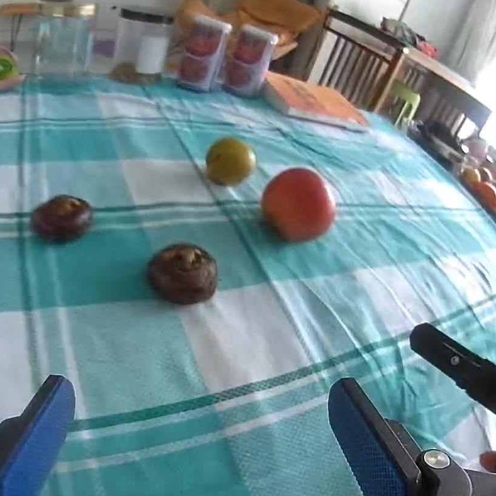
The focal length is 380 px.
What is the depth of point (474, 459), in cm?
22.2
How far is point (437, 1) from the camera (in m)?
1.995
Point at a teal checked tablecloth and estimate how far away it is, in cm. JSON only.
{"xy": [142, 364], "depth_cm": 22.2}
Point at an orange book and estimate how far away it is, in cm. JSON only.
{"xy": [315, 103], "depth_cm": 60.2}
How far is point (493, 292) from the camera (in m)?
0.400
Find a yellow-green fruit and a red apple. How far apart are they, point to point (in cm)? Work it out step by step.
Yellow-green fruit: pixel (230, 161), depth: about 35.0 cm
Red apple: pixel (297, 204), depth: about 30.3 cm
Difference in the image plane: about 7.3 cm
Depth difference = 35.0 - 30.3 = 4.7 cm
Total distance = sqrt(difference in the image plane^2 + depth difference^2) = sqrt(7.3^2 + 4.7^2) = 8.7 cm
